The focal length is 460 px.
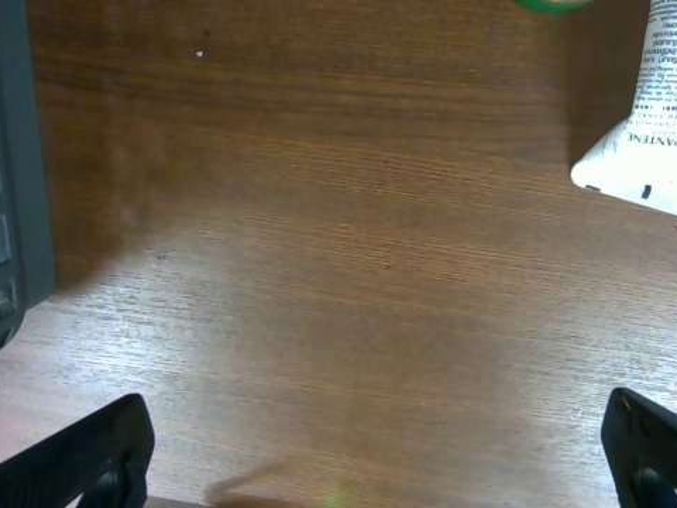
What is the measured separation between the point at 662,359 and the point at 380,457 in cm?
19.8

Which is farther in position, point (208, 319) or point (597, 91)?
point (208, 319)

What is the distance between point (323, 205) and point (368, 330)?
86 mm

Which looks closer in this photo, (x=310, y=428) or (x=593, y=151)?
(x=593, y=151)

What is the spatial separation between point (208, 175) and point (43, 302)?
0.521ft

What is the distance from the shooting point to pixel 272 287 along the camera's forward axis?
0.298 meters

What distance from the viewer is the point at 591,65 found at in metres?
0.224

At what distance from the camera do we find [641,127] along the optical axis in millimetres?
188

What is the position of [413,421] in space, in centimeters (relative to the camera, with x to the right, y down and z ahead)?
(5.2, 11.5, 31.0)

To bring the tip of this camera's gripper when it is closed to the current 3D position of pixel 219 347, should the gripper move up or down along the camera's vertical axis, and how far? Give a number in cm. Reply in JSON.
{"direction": "down", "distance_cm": 3.0}

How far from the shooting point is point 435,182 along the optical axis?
0.257 metres

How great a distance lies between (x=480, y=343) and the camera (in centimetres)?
28.3

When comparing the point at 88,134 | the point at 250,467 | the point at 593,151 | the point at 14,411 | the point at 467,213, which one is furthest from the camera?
the point at 14,411

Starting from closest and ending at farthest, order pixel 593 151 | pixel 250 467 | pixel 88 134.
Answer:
pixel 593 151
pixel 88 134
pixel 250 467

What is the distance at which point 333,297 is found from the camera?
292 mm

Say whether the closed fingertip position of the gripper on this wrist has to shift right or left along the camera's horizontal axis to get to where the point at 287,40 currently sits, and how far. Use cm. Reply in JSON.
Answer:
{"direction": "left", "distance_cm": 3.5}

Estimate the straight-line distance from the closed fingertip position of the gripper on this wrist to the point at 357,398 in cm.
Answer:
22.7

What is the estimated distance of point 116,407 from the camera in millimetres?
92

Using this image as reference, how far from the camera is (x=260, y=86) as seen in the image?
25.9 cm

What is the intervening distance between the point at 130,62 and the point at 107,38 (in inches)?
0.66

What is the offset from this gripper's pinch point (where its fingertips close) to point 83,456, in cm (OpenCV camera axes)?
(-5.1, 0.1, -1.3)

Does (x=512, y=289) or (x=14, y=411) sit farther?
(x=14, y=411)

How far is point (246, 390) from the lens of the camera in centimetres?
32.7

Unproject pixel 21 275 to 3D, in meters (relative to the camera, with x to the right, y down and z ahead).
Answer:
(-0.183, 0.013, 0.283)

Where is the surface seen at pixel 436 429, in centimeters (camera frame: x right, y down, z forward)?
(6.8, 12.1, 30.9)

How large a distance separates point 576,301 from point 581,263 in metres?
0.024

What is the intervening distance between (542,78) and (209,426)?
0.317 meters
